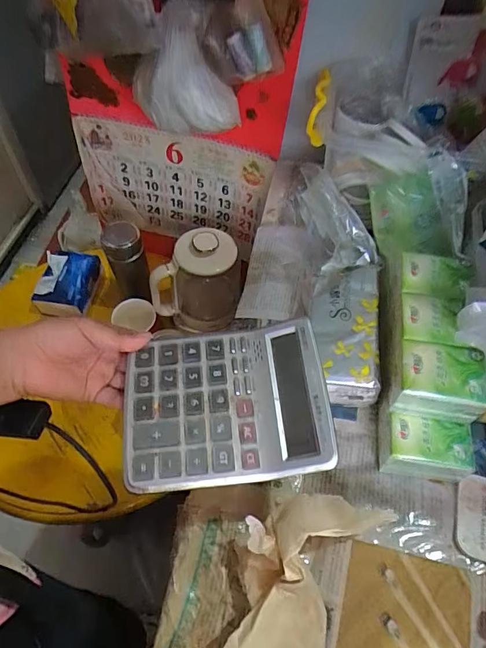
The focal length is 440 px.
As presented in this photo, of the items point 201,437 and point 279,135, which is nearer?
point 201,437

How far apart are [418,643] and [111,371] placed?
347 millimetres

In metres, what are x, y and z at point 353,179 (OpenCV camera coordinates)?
(0.140, -0.184, 0.553)

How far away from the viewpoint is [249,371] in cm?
38.3

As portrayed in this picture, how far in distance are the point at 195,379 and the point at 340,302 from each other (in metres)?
0.196

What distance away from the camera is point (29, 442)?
2.457 feet

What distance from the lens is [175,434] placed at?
0.354 m

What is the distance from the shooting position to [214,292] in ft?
2.820

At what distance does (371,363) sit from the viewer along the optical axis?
44.2 centimetres

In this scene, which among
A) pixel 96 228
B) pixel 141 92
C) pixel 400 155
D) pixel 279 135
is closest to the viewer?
pixel 400 155

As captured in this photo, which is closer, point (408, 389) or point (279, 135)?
point (408, 389)

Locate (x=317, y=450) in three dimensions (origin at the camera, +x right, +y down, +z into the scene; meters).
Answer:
(0.057, 0.096, 0.333)

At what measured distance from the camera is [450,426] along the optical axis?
1.337ft

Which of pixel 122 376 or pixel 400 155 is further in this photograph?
pixel 400 155

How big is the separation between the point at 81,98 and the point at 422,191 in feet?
1.769

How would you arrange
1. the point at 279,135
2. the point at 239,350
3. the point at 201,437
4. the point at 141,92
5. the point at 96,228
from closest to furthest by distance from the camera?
the point at 201,437 < the point at 239,350 < the point at 141,92 < the point at 279,135 < the point at 96,228

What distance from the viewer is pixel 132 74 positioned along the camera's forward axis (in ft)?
2.077

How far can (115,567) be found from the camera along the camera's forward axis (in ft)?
3.635

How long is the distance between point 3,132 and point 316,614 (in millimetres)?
1669

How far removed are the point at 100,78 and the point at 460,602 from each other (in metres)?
0.769

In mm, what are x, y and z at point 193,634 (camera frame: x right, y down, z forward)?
(-44, 275, 385)

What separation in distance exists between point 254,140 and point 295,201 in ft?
0.720

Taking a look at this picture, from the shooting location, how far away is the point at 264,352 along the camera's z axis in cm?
39.0
